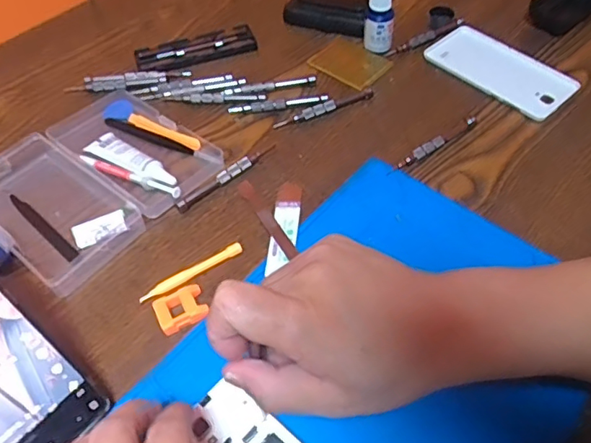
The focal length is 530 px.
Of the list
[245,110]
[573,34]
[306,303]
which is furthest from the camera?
[573,34]

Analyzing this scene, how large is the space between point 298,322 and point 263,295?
20mm

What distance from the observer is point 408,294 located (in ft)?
0.902

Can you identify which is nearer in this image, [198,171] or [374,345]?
[374,345]

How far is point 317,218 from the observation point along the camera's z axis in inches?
17.10

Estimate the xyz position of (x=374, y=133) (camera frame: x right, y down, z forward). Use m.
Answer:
(0.074, -0.082, 0.491)

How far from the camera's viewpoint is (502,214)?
42.6 centimetres

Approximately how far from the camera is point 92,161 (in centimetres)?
47.1

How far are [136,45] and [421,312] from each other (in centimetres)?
46.2

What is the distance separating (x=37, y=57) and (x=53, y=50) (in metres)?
0.019

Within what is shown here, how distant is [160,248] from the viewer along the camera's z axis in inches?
16.78

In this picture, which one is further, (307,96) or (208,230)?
(307,96)

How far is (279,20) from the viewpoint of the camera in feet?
1.978

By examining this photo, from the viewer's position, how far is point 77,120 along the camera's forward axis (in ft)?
1.690

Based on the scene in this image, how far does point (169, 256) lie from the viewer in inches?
16.63

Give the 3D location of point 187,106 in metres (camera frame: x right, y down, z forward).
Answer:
(-0.107, -0.114, 0.524)

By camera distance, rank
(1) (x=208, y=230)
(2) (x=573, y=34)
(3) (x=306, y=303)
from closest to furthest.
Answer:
(3) (x=306, y=303), (1) (x=208, y=230), (2) (x=573, y=34)

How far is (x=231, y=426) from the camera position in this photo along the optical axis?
330 millimetres

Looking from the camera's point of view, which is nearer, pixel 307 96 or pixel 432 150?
pixel 432 150

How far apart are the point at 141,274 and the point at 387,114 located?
10.56 inches

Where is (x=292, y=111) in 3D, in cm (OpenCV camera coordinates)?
(-0.3, -10.6, 50.6)

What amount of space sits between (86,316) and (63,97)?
0.259m

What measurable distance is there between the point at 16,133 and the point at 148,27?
0.193 metres
